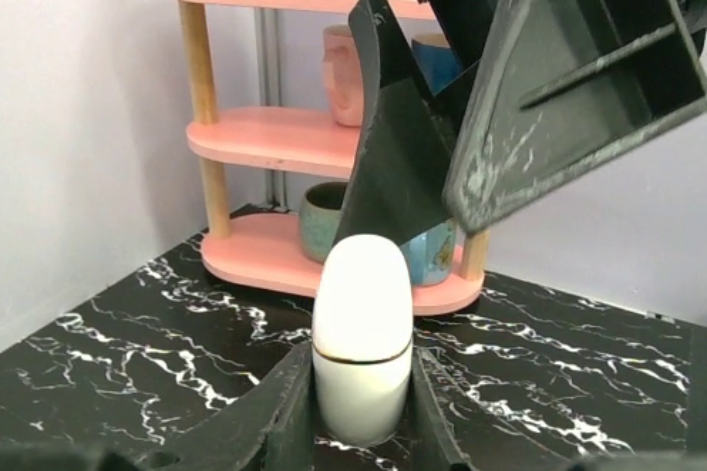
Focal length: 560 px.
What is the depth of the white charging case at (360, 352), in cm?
13.1
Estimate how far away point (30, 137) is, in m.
0.584
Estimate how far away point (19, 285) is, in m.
0.624
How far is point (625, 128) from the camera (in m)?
0.156
